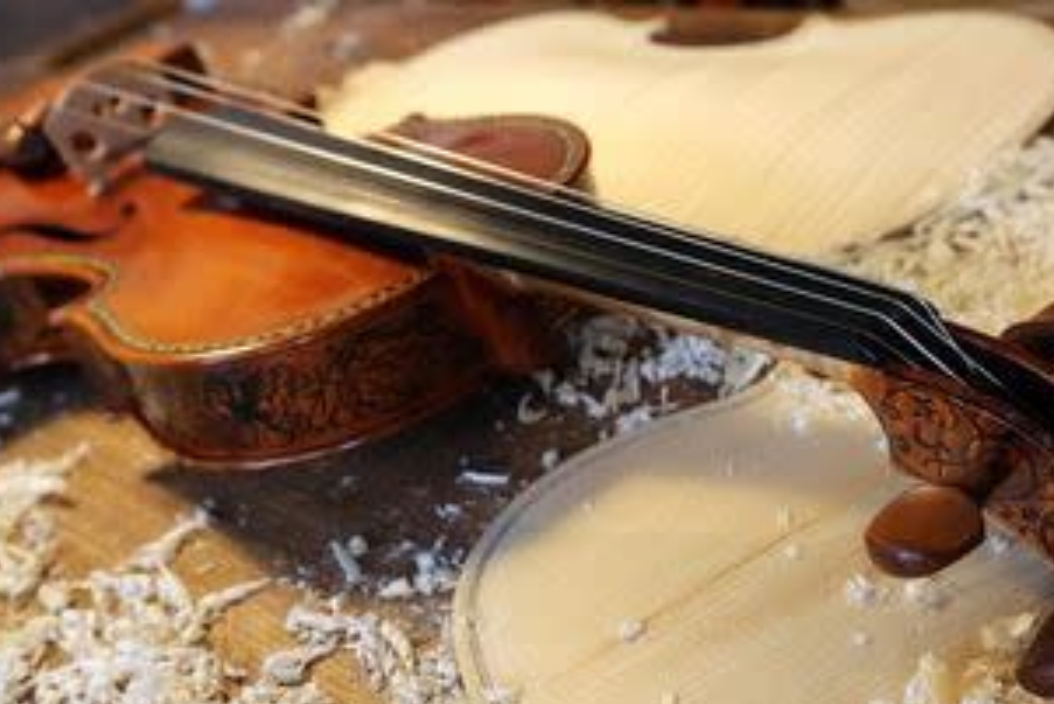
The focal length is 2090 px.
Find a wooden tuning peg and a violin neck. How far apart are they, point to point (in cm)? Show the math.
Wooden tuning peg: pixel (926, 530), depth ≈ 41.6 cm
Violin neck: pixel (551, 236), depth ≈ 49.5 cm
Difference in the image plane ≈ 10.4 cm
Depth difference = 49.5 - 41.6 = 7.9 cm
Total distance = √(difference in the image plane² + depth difference²) = √(10.4² + 7.9²) = 13.1 cm
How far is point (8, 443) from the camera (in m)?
0.612
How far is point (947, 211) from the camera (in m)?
0.571
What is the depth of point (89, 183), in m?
0.633
